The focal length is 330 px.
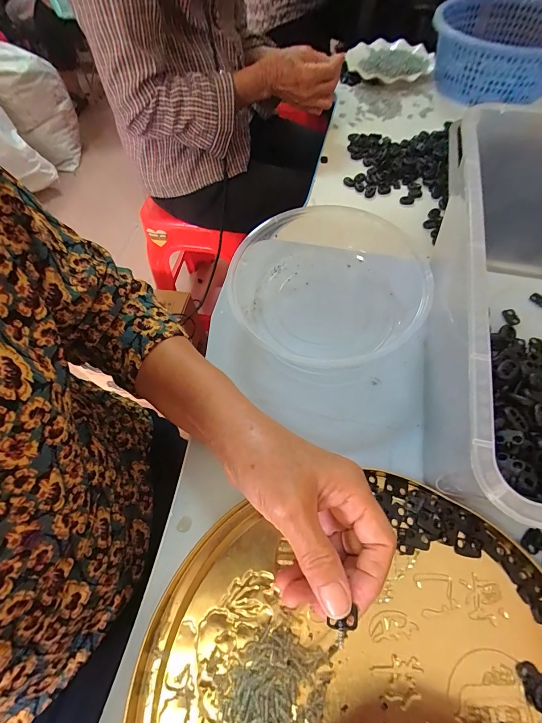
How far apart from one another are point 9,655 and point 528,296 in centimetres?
54.8

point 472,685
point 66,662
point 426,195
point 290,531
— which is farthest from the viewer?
point 426,195

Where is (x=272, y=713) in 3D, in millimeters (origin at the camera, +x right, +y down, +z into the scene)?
(1, 224, 213)

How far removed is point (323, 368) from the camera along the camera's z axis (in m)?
0.330

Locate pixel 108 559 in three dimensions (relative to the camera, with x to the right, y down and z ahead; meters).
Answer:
(-0.145, 0.175, 0.297)

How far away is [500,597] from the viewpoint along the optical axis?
0.239 metres

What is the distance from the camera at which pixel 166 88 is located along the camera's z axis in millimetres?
536

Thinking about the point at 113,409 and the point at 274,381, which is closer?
the point at 274,381

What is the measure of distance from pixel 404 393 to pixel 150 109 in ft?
1.946

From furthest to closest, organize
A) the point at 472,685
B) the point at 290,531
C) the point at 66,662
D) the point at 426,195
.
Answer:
the point at 426,195
the point at 66,662
the point at 472,685
the point at 290,531

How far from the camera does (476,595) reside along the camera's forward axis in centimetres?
23.9

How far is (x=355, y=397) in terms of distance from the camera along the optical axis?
0.315m

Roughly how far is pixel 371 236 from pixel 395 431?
228 mm

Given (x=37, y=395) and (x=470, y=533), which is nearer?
(x=37, y=395)

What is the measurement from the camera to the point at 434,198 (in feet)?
1.792

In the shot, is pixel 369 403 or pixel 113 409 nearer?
pixel 369 403

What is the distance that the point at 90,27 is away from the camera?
0.475 metres

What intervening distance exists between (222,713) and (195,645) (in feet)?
0.131

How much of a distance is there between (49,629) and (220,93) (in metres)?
0.722

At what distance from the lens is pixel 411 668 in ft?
0.733

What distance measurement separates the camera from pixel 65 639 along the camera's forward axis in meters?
0.279

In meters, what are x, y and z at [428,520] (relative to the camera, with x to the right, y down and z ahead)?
(0.121, 0.123, 0.258)

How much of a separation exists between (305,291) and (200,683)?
0.338m
